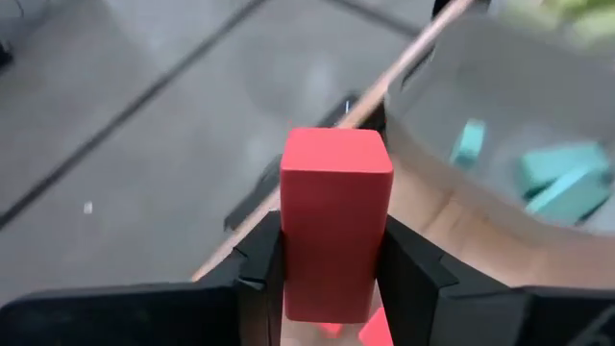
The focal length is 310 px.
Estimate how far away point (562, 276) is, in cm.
25.4
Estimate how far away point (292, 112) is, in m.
1.439
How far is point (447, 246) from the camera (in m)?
0.277
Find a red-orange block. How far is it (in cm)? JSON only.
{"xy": [336, 182], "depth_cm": 8.1}
